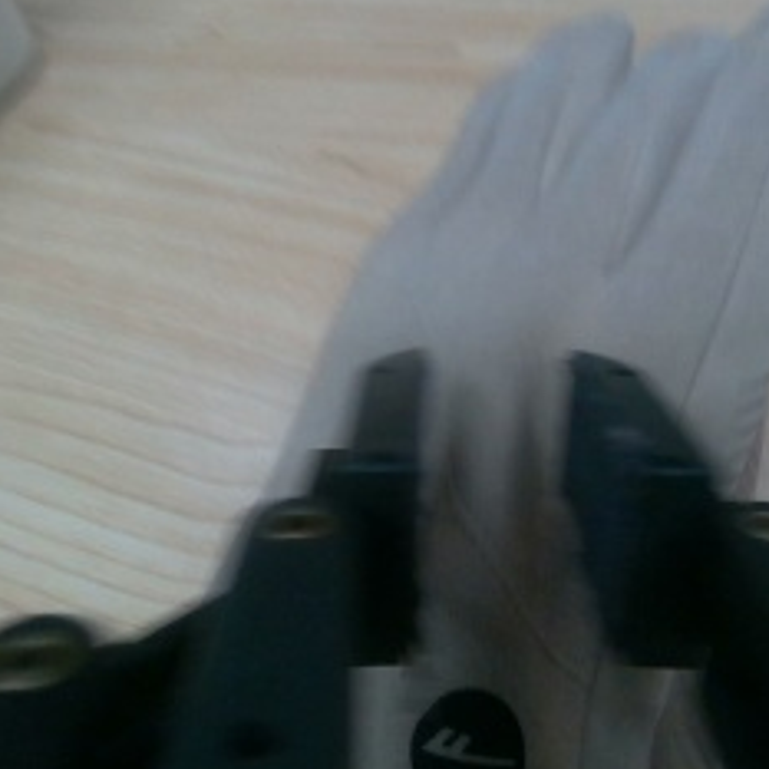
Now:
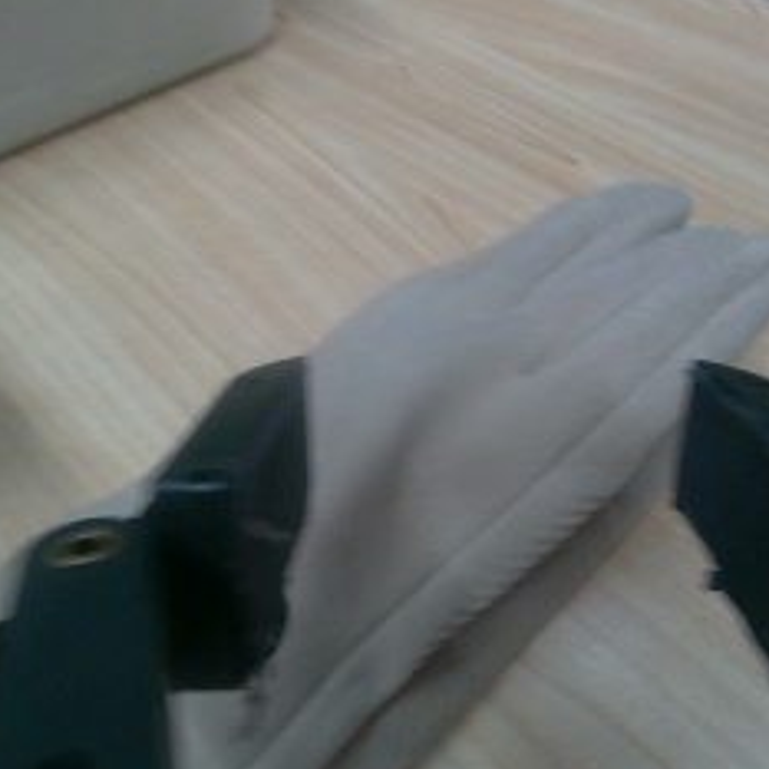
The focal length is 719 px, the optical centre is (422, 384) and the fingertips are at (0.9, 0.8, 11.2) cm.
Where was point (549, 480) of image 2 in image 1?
[707, 374]
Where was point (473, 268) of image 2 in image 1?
[457, 188]
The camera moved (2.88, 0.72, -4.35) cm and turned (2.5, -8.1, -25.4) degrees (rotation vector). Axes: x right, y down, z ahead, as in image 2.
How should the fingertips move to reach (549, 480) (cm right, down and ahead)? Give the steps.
In image 1: (707, 374)
Lens distortion: small
Without the rotation = (707, 374) rotated by (-2.5, 8.1, 25.4) degrees = (798, 560)
Shift in x = 798 − 549 = 249 px
Pixels from centre = 798 − 422 = 376 px
Depth = (focal length × move right − pixels from centre × move ahead) / shift = (719 × 2.88 − 376 × (-4.35)) / 249 = (2070.72 − (-1635.6)) / 249 = 3706.32 / 249 = 14.9 cm
Right of the camera = (x − centre x) × depth / focal length = (549 − 422) × 14.9 / 719 = 2.6 cm
Down from the camera = (y − centre y) × depth / focal length = (480 − 384) × 14.9 / 719 = 2.0 cm
From the fingertips = (right, down, depth) − fingertips = (2.6, 2.0, 14.9) − (0.9, 0.8, 11.2) = (1.7, 1.2, 3.7) cm
Is that point where the fingertips would close? no
